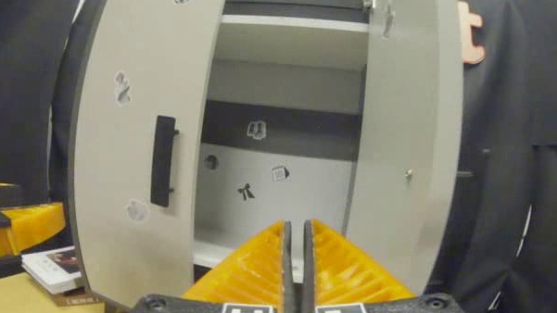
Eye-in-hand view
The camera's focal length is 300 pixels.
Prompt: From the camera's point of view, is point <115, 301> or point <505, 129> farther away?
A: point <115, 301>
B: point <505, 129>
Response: B

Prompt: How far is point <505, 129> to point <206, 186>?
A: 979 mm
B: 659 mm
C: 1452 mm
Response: A

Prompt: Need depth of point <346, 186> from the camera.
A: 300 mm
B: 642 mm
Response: B

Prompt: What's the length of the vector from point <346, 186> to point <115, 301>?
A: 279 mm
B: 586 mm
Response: B

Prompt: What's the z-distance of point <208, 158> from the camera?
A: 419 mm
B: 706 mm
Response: B

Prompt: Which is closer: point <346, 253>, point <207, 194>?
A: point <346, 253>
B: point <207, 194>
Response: A

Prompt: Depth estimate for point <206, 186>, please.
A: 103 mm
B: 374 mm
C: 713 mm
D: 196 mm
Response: C

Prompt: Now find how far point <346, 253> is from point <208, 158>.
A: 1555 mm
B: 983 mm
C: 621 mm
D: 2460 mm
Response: C

